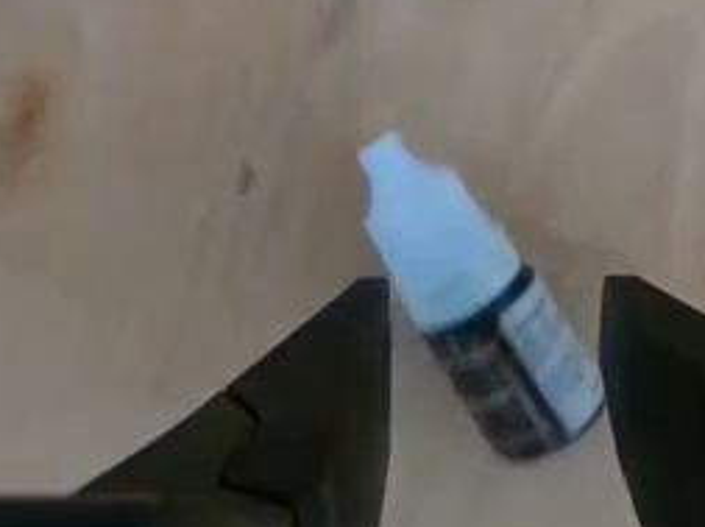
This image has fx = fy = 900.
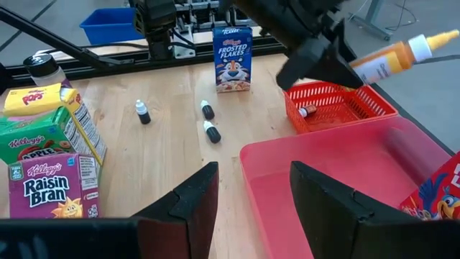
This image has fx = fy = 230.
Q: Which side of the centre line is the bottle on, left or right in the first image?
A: Right
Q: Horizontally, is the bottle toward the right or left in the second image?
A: Right
